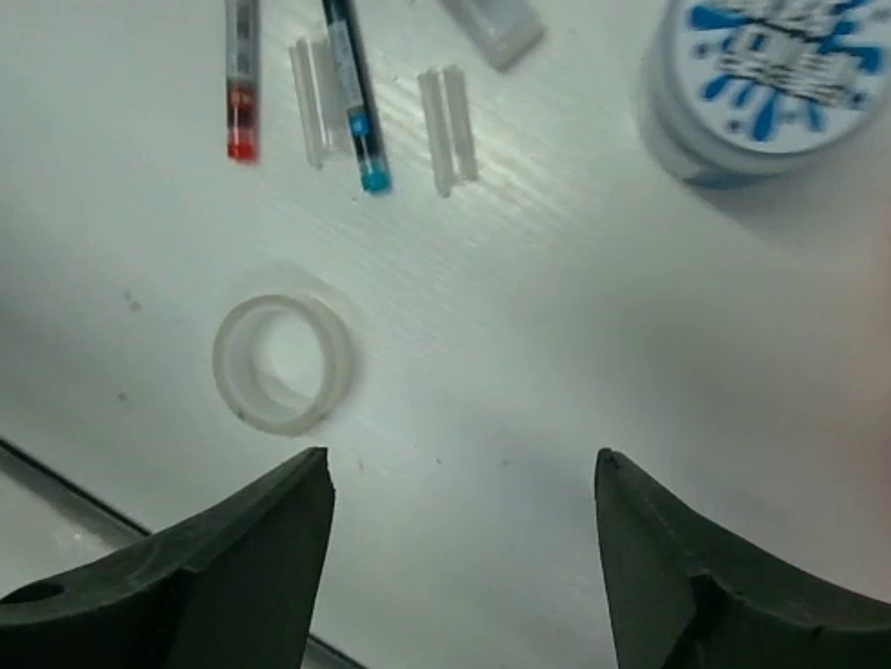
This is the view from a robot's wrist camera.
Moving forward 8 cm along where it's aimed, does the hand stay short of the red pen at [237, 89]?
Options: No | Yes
Yes
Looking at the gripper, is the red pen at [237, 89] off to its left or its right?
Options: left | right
left
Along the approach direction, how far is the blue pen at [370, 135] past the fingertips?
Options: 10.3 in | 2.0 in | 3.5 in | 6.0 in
6.0 in
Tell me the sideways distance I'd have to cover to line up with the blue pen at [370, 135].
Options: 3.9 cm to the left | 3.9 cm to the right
3.9 cm to the left
